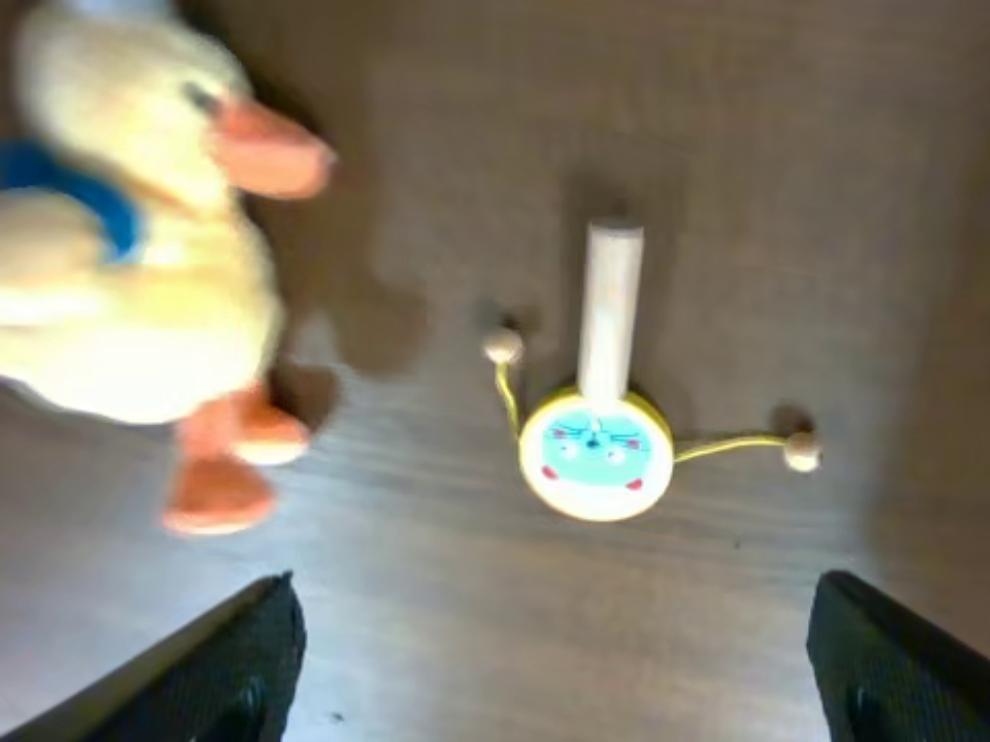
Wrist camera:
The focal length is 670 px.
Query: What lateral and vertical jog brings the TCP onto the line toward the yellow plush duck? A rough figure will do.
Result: 4 inches left, 1 inch up
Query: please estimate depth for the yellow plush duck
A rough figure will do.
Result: approx. 6 inches
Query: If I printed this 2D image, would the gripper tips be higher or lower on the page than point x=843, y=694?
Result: higher
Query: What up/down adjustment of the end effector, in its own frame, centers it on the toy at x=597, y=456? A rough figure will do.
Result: 2 inches down
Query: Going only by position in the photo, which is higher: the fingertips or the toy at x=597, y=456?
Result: the toy at x=597, y=456
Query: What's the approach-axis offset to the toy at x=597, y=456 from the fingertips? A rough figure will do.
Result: approx. 4 inches
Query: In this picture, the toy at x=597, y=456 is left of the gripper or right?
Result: right
